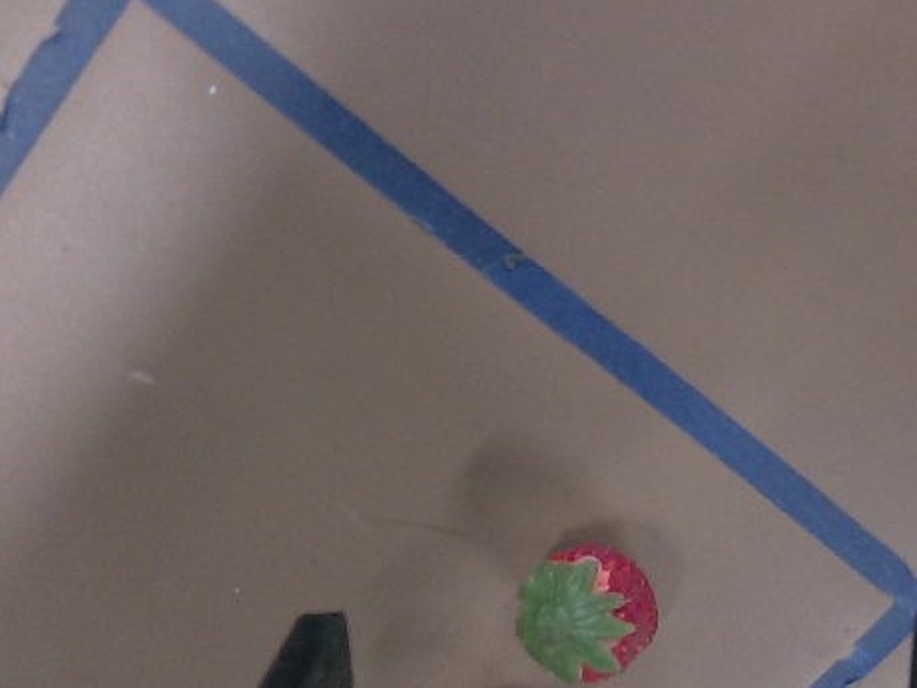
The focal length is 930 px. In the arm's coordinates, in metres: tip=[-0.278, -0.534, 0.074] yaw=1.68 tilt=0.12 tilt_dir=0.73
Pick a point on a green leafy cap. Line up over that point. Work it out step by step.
Green leafy cap: pixel (569, 623)
Where the gripper would land: (593, 481)
Gap right in the picture ~ -0.008 m
Gap up in the picture ~ -0.024 m
Picture right, in the arm's axes = (cos(yaw), sin(yaw)) = (cos(1.68), sin(1.68)) = (-0.109, 0.994)
Picture up, in the arm's axes = (-sin(yaw), cos(yaw)) = (-0.994, -0.109)
Move = gap right * picture right + gap up * picture up = -0.008 * (-0.109, 0.994) + (-0.024) * (-0.994, -0.109) = (0.025, -0.005) m
Target = tip + move = (-0.278, -0.534) + (0.025, -0.005) = (-0.253, -0.539) m
Length of the move = sqrt(0.025**2 + (-0.005)**2) = 0.025 m
Already lined up (within 0.02 m)? 0.025 >= 0.02, so no
